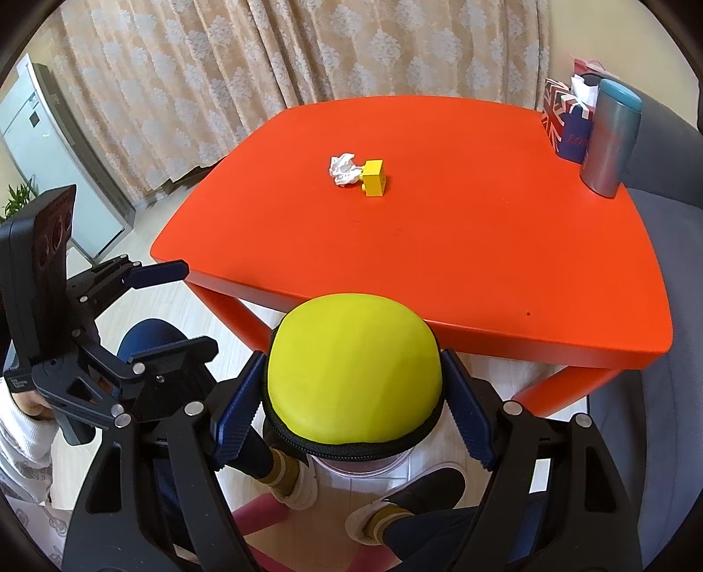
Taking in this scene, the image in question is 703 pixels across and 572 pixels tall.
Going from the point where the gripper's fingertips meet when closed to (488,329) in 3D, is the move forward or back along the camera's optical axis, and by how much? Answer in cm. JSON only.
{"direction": "forward", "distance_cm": 5.9}

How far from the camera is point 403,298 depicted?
219 mm

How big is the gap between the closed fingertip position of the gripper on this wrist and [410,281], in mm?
116

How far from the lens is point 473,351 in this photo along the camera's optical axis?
0.212 metres

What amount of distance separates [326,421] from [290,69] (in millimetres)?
1362

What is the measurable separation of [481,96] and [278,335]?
141.9 centimetres

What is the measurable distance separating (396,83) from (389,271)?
117.5 cm

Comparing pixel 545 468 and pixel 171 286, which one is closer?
pixel 545 468

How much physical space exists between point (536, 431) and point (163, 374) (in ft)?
0.525

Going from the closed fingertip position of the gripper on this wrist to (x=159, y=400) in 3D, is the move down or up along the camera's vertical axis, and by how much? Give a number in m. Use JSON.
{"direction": "down", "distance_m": 0.024}

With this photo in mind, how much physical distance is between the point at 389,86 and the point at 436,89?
228 mm

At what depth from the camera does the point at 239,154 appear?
1.571 ft

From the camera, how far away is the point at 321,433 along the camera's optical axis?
0.265 feet

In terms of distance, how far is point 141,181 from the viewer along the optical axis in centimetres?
140.8

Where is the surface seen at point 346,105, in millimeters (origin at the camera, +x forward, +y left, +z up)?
(513, 11, 404)

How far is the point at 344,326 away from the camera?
109mm

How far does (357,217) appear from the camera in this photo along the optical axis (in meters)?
0.286

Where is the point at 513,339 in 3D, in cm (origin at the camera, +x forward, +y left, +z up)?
(18.2, -12.7, -4.2)

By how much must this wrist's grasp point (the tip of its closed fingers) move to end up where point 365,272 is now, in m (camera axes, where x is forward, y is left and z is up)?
(0.114, -0.012, 0.048)

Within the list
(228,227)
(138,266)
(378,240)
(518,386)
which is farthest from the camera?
(518,386)

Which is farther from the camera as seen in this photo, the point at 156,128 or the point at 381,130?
the point at 156,128

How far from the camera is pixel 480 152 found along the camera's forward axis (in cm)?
32.0

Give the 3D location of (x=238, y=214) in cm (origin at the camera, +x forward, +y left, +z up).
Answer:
(34.5, 15.7, 9.9)

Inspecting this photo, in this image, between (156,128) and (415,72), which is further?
(156,128)

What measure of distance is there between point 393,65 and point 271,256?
1150 millimetres

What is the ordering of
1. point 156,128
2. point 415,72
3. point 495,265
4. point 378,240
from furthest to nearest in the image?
1. point 156,128
2. point 415,72
3. point 378,240
4. point 495,265

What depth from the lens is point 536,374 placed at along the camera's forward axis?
55.5cm
